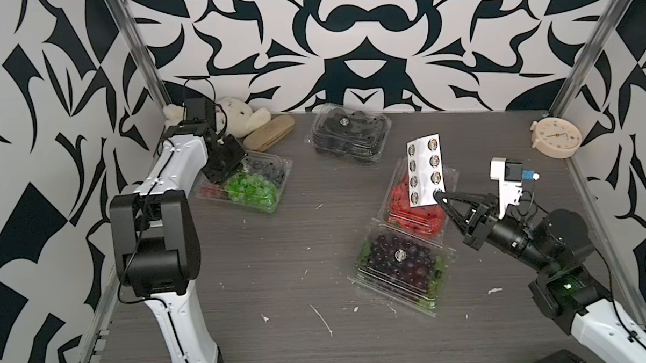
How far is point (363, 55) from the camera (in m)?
1.113
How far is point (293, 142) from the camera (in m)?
1.169
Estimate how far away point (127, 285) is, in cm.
53.3
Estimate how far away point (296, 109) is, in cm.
126.0
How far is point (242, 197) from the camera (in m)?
0.960
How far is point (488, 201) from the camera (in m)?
0.657
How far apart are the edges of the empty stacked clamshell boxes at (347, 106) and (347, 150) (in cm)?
14.1
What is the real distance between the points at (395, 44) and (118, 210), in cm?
80.5
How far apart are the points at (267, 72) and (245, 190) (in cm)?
37.0
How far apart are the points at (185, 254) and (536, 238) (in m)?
0.489
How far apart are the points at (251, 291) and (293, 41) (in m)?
0.637
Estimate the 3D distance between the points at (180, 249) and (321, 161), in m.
0.619
